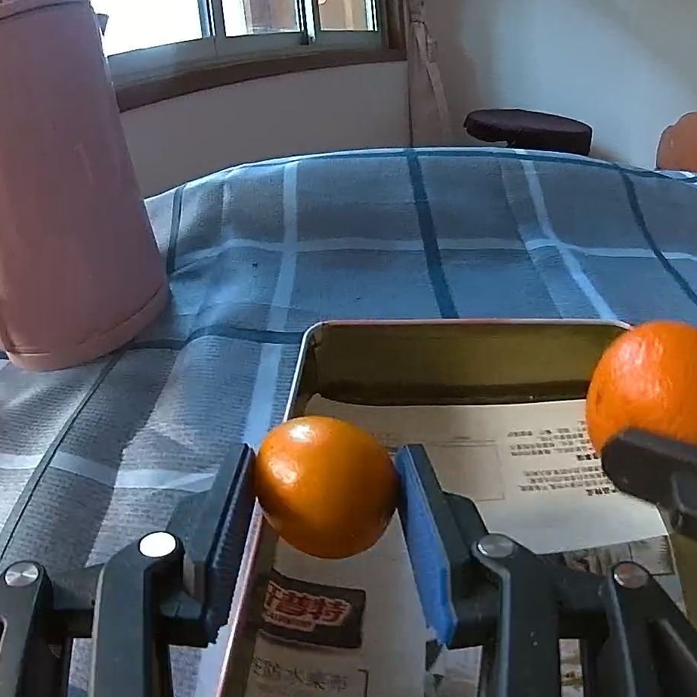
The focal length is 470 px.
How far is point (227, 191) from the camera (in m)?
0.377
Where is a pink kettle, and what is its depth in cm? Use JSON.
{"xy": [29, 178], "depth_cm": 21.6}
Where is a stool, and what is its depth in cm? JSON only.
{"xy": [528, 128], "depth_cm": 175.2}
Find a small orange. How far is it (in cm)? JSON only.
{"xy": [326, 497], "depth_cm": 10.0}
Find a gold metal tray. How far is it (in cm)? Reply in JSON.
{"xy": [469, 341], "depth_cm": 19.8}
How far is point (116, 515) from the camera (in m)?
0.173
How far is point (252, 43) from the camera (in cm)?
132.7
